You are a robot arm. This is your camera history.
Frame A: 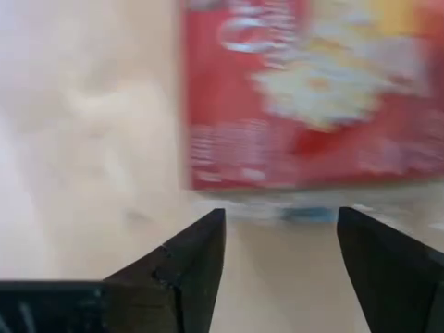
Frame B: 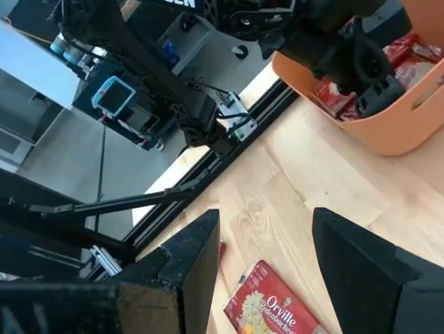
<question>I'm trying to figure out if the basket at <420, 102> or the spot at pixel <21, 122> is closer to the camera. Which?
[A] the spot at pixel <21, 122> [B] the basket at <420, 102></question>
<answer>[B] the basket at <420, 102></answer>
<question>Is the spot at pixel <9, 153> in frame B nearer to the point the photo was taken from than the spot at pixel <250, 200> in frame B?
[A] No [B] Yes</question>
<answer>[A] No</answer>
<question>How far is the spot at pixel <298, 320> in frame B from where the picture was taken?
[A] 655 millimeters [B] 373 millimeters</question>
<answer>[B] 373 millimeters</answer>
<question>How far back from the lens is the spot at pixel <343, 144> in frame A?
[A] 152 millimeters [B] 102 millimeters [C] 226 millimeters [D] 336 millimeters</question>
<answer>[B] 102 millimeters</answer>
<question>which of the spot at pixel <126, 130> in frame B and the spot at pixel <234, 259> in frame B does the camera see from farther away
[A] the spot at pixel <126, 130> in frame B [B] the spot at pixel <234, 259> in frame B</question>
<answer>[A] the spot at pixel <126, 130> in frame B</answer>
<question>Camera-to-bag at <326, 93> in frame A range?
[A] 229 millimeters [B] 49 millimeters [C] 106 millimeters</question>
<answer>[C] 106 millimeters</answer>
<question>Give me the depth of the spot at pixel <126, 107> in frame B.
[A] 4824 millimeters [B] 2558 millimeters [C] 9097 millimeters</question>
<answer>[B] 2558 millimeters</answer>
